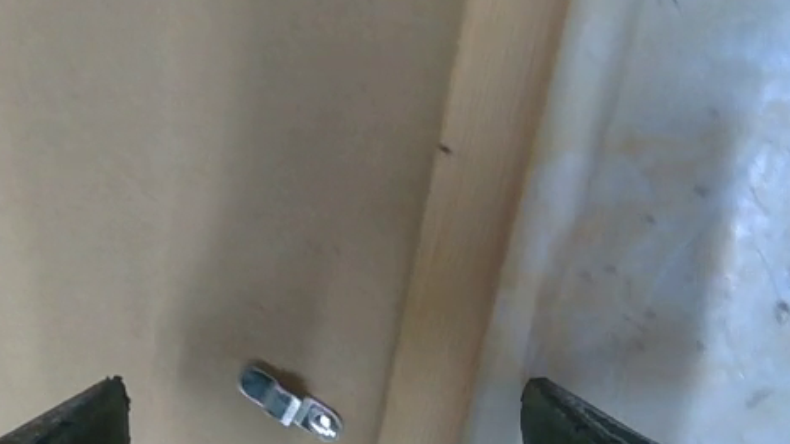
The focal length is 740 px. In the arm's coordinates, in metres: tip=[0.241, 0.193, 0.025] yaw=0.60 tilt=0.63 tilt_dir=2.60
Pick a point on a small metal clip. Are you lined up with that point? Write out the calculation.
Small metal clip: pixel (300, 412)
Where the gripper would land, going straight down: (339, 373)
Gap right in the image ≈ -0.009 m
Gap up in the image ≈ -0.011 m
Image right, in the arm's axes = (cos(yaw), sin(yaw)) = (cos(0.60), sin(0.60)) = (0.825, 0.565)
Image up, in the arm's axes = (-sin(yaw), cos(yaw)) = (-0.565, 0.825)
Move = gap right · image right + gap up · image up = -0.009 · (0.825, 0.565) + (-0.011) · (-0.565, 0.825) = (-0.001, -0.014) m
Target = tip + move = (0.241, 0.193) + (-0.001, -0.014) = (0.240, 0.179) m
Length of the move = √((-0.001)² + (-0.014)²) = 0.014 m
Lined up (within 0.02 m)? 0.014 < 0.02, so yes
